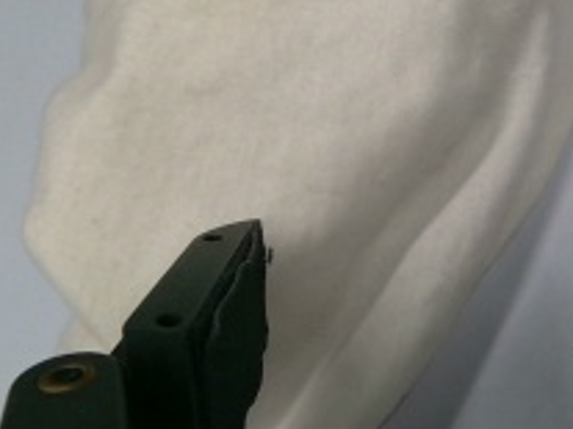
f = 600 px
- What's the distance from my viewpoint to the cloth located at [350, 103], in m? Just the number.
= 0.097
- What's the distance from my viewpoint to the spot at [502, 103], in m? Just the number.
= 0.100
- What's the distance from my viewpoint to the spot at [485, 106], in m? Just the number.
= 0.099
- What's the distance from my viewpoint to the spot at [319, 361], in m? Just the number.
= 0.097
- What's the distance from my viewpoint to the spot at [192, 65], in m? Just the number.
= 0.108
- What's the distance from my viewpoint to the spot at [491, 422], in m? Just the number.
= 0.111
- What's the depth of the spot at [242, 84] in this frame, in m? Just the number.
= 0.104
